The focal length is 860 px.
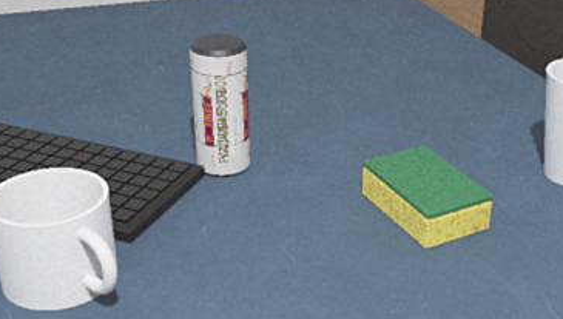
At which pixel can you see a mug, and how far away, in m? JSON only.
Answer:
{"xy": [56, 248], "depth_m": 0.671}

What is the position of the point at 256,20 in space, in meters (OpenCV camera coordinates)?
(-0.035, -0.205, 1.289)

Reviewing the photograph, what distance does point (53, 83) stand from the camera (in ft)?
3.545

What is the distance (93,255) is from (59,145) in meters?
0.240

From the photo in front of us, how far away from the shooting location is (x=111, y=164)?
2.842 feet

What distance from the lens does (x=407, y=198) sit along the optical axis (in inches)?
30.06

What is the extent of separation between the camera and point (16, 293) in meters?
0.696

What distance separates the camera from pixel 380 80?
1.091m

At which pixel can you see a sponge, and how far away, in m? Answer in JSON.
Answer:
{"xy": [426, 196], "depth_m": 0.765}

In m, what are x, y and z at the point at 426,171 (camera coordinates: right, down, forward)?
(0.137, 0.012, 0.805)

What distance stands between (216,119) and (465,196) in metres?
0.250

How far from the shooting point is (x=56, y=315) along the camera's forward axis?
0.689 m

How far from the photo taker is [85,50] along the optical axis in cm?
117.9

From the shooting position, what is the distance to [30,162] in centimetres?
87.4
